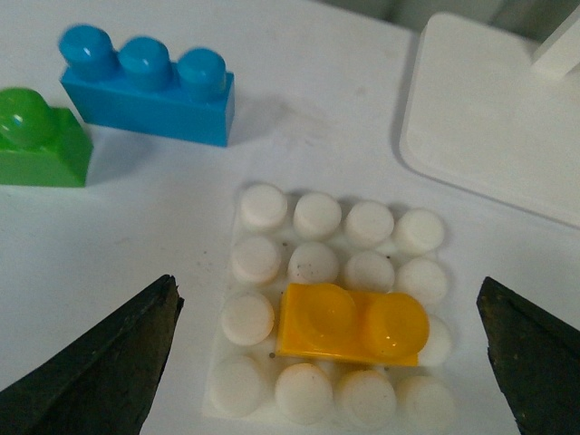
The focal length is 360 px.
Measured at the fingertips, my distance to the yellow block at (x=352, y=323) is 6 centimeters.
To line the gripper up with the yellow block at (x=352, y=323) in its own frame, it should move 2 centimeters right and 5 centimeters down.
